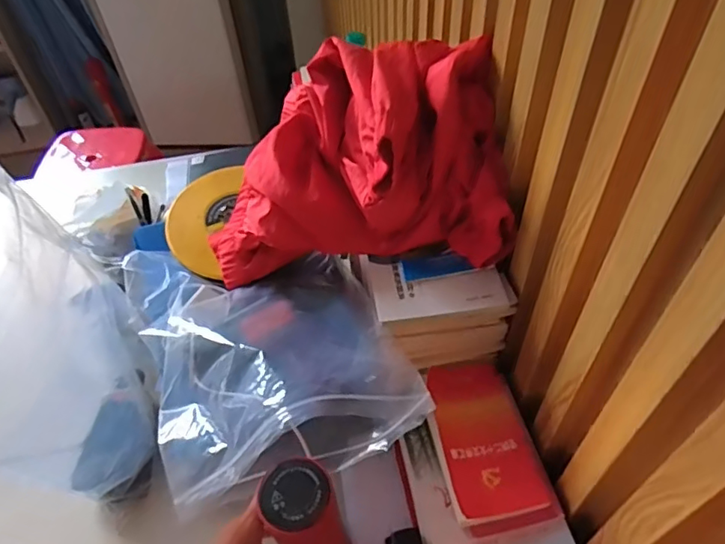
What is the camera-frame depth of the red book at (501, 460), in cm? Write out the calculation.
Opposite edges: (464, 363), (516, 528)
True span across the line of sight ≈ 19.6 cm
Apparent span = √((516 - 464)² + (528 - 363)²) = 173 px
Focal length ≈ 550 px
Depth = focal length · true span / apparent span = 550 · 19.6 / 173 = 62.3 cm
